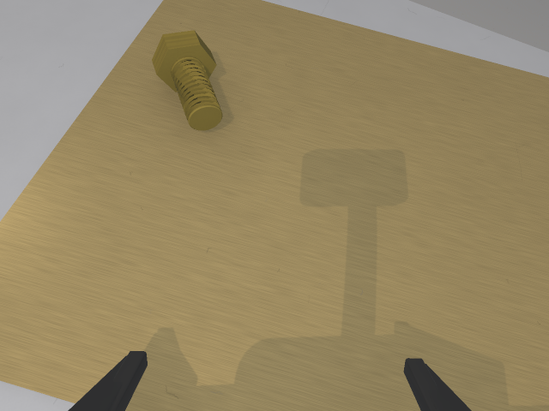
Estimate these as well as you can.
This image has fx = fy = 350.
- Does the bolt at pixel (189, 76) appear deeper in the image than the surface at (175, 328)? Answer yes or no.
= Yes
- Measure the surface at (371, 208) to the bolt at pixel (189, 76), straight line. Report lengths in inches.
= 4.9
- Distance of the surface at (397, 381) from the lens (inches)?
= 6.1
